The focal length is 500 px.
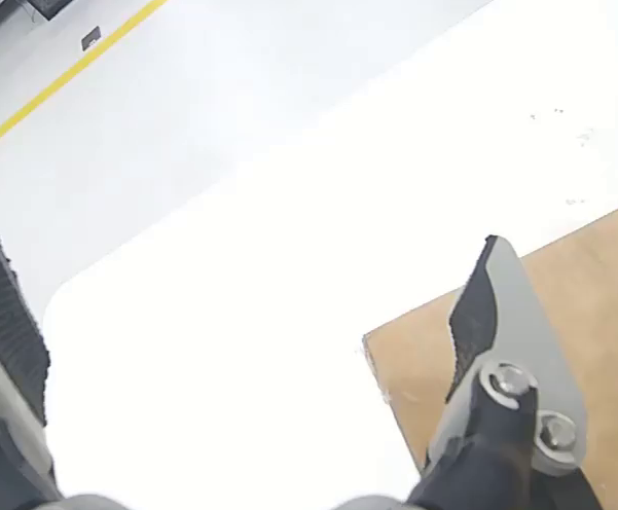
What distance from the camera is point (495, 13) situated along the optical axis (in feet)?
1.74

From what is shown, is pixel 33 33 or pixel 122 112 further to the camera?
pixel 33 33

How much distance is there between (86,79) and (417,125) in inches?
77.50

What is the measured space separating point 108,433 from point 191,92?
141.7 centimetres

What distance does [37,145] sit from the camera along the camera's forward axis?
1.97 meters

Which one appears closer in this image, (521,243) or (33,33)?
(521,243)

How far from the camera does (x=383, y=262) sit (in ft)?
1.55

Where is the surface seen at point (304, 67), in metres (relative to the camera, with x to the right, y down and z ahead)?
(-0.010, -0.585, 1.510)

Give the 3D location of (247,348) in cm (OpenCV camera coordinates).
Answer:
(-6.2, 9.3, 49.6)

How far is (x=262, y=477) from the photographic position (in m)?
0.44

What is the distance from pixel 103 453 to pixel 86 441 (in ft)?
0.10

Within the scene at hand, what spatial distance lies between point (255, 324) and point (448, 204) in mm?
218

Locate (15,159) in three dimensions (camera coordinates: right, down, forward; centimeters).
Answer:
(-130.3, -41.9, 200.3)

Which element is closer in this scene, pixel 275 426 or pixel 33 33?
pixel 275 426

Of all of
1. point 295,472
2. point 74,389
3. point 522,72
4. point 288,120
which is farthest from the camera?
point 288,120

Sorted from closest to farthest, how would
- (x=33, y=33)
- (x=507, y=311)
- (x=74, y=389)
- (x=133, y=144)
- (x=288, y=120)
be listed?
(x=507, y=311) < (x=74, y=389) < (x=288, y=120) < (x=133, y=144) < (x=33, y=33)

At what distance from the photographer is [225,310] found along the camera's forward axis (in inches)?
20.58

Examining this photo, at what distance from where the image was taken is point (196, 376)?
505 millimetres

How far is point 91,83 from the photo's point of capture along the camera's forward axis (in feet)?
6.54

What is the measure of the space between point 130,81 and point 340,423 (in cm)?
183.1

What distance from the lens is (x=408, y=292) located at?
453mm

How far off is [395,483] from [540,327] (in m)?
0.33

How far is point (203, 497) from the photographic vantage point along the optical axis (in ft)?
1.49
